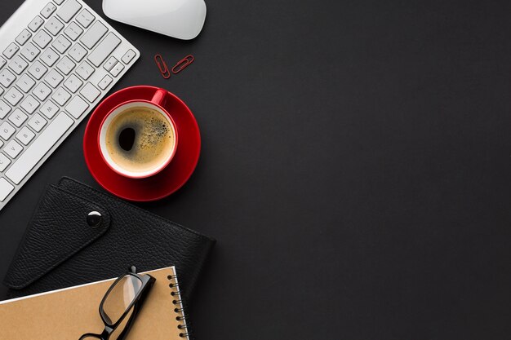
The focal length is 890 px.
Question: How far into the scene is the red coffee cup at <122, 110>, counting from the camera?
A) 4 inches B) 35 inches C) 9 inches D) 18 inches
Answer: B

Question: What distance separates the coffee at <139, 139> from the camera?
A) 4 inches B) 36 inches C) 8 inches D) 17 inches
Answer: B

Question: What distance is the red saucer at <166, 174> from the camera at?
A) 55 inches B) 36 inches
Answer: B

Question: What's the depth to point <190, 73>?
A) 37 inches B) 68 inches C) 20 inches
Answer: A

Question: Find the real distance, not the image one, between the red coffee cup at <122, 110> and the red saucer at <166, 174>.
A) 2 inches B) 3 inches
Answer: B

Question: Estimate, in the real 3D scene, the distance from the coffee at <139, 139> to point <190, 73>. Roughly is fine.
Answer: 4 inches

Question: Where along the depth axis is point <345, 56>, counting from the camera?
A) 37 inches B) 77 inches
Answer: A

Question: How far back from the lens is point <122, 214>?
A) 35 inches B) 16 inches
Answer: A

